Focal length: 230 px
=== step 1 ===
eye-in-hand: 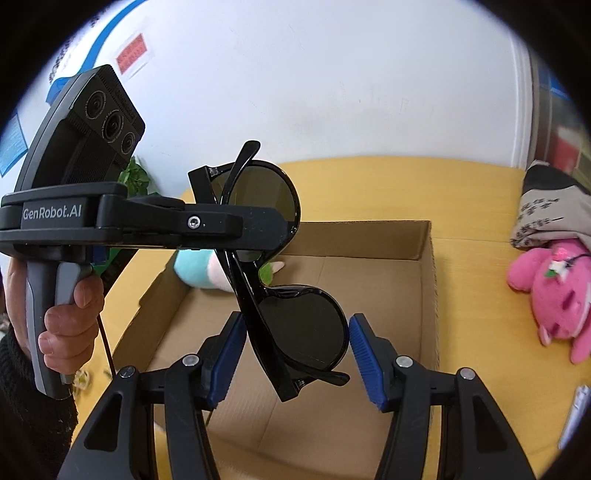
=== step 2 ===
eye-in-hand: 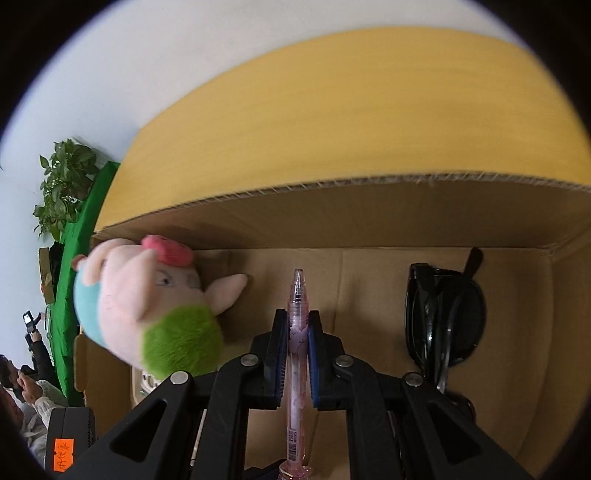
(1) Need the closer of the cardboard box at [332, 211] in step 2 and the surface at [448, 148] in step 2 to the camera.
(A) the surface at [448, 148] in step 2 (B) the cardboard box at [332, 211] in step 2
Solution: B
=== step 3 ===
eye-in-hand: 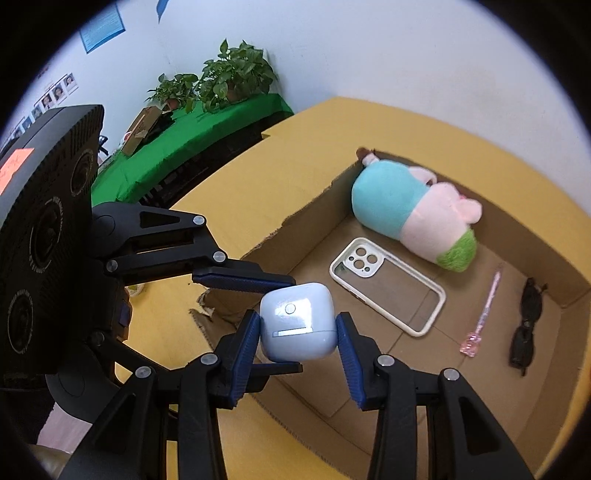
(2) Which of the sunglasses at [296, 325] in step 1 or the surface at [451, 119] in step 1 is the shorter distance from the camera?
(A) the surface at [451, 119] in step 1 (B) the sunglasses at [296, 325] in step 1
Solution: B
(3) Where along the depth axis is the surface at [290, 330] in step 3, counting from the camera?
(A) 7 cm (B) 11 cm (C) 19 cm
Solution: B
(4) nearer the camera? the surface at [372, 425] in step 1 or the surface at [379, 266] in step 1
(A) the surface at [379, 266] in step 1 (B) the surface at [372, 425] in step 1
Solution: B
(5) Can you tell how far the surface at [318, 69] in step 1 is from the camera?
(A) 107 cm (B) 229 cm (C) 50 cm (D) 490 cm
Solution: C
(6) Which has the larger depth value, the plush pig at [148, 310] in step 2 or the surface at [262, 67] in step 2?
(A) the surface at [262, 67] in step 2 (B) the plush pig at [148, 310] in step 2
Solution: A
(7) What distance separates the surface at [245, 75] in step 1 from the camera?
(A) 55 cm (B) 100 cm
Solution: A
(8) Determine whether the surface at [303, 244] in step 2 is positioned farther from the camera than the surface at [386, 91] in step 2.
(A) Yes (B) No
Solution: B
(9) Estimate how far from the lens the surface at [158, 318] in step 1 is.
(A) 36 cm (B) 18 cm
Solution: A
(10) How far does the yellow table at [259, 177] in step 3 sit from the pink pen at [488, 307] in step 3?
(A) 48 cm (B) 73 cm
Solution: A
